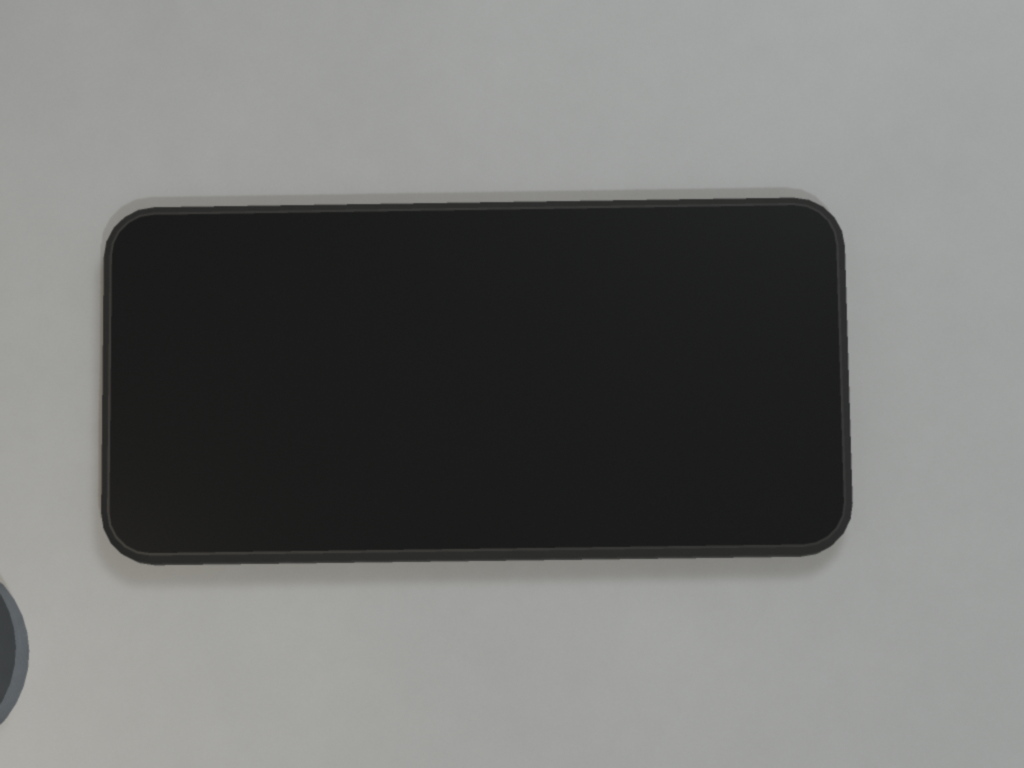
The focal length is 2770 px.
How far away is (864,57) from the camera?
59.4 cm

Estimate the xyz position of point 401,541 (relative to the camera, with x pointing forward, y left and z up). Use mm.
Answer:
(572, 23, -32)

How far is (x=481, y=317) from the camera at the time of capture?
0.578m

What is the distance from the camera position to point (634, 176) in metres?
0.591

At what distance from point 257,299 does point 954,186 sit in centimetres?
15.0

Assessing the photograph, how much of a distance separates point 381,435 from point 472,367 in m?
0.024

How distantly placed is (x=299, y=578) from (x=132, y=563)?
3.5 centimetres

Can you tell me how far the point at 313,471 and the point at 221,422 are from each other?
0.022m

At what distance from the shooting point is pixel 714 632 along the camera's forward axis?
1.891 feet

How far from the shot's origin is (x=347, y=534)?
0.572 metres

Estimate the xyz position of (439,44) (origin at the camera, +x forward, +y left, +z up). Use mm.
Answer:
(596, 16, 73)

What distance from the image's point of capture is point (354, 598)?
1.898 feet

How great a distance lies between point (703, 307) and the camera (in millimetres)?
578

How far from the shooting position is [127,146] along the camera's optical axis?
594mm

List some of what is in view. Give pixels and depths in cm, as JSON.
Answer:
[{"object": "phone", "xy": [475, 382], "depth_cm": 57.6}]
